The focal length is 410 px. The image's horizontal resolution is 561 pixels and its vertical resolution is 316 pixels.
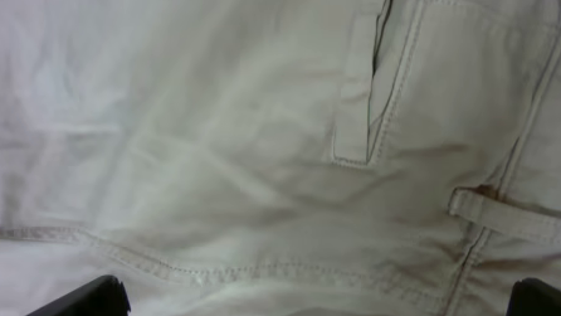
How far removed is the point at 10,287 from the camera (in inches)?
10.69

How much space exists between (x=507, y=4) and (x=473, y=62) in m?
0.026

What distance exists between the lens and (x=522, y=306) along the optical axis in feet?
0.281

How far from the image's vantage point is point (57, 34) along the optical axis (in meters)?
0.237

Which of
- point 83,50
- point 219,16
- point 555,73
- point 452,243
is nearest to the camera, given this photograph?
point 555,73

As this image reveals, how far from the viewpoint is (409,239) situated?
0.614ft

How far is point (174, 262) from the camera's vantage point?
0.760ft

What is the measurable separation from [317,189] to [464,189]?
0.223ft

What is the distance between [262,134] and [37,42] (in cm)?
14.7

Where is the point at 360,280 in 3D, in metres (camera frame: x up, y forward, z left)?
(-0.059, 0.197, -0.039)

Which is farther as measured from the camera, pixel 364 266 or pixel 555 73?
pixel 364 266

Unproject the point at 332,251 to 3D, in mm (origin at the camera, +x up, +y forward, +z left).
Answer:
(-46, 201, -26)

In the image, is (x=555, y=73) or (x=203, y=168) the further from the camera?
(x=203, y=168)

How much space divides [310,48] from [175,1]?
0.075 metres

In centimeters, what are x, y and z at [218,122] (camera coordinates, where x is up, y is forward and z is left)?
(1.8, 21.0, 3.1)

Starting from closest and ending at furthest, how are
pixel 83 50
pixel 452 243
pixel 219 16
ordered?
pixel 452 243 → pixel 219 16 → pixel 83 50

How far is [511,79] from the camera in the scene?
0.161 metres

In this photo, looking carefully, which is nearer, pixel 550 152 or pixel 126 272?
pixel 550 152

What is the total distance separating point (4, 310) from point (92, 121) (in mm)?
143

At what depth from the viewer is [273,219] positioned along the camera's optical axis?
210 millimetres

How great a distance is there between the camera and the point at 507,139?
0.165 m

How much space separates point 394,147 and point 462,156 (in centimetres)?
2.9

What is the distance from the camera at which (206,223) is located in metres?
0.223
